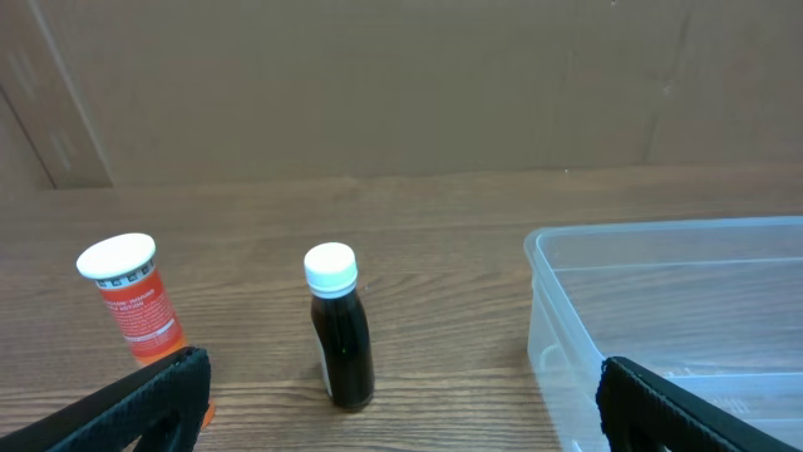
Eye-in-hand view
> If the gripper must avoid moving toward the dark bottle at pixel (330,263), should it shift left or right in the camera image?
Right
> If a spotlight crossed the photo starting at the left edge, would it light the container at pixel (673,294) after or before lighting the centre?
After
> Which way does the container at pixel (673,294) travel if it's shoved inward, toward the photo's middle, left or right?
Left
